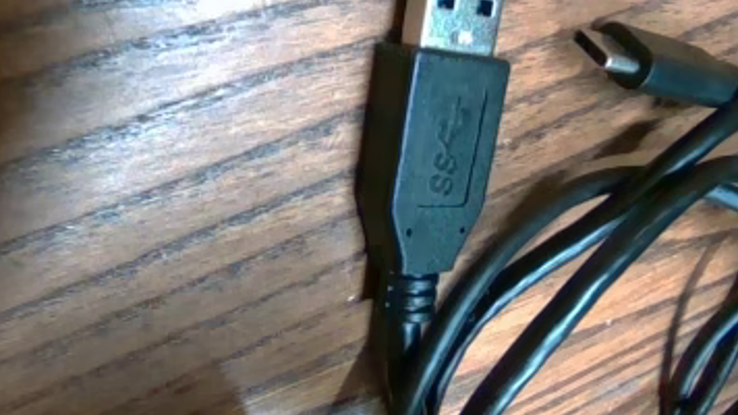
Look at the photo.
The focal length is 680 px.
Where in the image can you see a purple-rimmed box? not in frame
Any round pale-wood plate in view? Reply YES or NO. NO
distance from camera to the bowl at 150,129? not in this picture
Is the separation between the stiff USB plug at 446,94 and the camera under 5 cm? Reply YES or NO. NO
